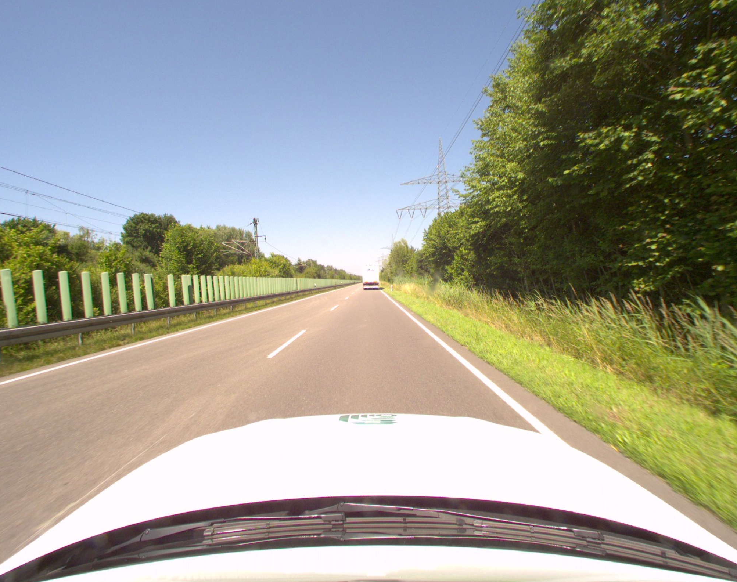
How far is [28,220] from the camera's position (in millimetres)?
40932

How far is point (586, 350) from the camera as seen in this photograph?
22.8ft

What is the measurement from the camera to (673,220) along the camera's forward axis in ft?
23.1

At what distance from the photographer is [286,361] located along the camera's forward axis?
22.6 feet

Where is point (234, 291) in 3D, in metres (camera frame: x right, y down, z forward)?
(-7.35, 0.03, 19.32)

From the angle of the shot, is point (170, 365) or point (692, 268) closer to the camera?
point (170, 365)

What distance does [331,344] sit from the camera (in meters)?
8.56

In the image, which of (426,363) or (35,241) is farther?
(35,241)

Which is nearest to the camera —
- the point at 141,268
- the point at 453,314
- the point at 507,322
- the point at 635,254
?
the point at 635,254

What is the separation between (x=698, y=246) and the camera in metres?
6.65

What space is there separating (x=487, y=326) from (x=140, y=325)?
443 inches

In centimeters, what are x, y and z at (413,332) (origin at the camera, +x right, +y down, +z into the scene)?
(128, 119, 1044)

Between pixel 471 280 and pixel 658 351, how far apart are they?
758 inches

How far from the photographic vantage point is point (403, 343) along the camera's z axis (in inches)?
339

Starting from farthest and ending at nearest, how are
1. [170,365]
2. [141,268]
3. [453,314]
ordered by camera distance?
[141,268] → [453,314] → [170,365]

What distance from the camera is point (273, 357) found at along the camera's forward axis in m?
7.25

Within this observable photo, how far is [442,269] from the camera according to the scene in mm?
29069

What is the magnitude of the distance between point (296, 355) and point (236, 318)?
9.35m

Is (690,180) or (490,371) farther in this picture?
(690,180)

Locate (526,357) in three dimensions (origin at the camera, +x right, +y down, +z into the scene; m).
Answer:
(2.87, 1.19, 6.60)

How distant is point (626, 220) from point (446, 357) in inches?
230

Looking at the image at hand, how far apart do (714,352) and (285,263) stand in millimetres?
39465

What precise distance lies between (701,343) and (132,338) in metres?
12.0
